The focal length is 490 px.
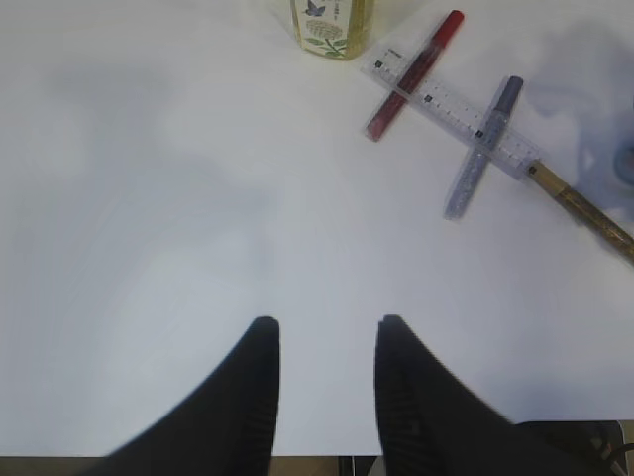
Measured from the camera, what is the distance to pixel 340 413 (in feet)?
1.25

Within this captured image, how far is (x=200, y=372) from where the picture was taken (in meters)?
0.39

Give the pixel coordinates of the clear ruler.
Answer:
(456, 110)

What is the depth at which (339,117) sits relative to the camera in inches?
16.21

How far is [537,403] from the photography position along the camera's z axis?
1.244ft

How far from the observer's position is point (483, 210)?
39.9 cm

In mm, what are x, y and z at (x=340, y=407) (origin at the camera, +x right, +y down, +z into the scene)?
(18, 145, 382)

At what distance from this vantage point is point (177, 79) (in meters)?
0.42

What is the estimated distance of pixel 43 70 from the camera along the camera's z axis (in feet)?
1.39

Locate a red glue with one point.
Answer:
(416, 70)

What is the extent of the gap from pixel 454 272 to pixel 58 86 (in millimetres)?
368

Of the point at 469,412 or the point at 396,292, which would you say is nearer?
the point at 469,412

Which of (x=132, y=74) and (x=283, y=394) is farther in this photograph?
(x=132, y=74)

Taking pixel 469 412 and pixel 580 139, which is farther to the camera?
pixel 580 139

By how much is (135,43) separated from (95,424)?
1.037 feet

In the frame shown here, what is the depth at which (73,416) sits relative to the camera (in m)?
0.39

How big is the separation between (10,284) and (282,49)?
0.30 m

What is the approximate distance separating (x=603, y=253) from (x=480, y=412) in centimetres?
37.3

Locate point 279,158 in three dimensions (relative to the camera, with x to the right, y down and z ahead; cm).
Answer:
(-3.2, -5.3, 40.9)

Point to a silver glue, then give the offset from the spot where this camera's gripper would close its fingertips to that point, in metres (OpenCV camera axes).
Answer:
(485, 148), offset (0.134, -0.091, 0.276)
